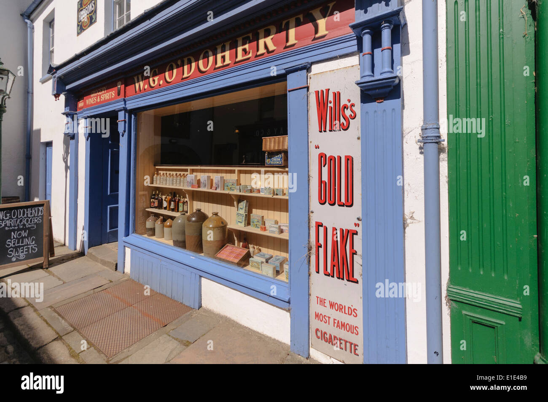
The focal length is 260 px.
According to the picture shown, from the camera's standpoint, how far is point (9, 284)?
15.8ft

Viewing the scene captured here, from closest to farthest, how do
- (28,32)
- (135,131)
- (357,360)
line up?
(357,360) → (135,131) → (28,32)

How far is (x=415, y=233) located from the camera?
2354 millimetres

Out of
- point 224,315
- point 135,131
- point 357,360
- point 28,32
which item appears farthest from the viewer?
point 28,32

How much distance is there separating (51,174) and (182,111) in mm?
5473

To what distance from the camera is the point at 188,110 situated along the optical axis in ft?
17.8

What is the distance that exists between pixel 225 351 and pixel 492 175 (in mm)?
3149

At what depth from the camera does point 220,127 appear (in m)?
5.50

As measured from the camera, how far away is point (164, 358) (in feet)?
9.68

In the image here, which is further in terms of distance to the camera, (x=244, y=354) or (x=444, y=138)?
(x=244, y=354)

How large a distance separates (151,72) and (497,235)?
5.37 meters

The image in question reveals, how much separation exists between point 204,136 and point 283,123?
1997 millimetres

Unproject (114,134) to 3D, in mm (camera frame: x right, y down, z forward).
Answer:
(-3947, -1643, 6504)

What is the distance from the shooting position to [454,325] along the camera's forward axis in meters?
2.22

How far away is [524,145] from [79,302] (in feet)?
19.0

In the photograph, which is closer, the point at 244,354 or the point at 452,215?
the point at 452,215

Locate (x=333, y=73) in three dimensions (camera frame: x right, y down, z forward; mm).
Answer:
(620, -1324, 2742)

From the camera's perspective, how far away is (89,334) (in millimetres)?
3383

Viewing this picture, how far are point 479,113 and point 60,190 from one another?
9.00 metres

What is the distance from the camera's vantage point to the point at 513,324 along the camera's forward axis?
2020 millimetres

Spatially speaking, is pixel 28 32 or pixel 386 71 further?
pixel 28 32

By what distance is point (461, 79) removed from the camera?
216 cm

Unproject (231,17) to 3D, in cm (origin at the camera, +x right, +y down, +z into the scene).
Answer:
(-53, -230, 330)
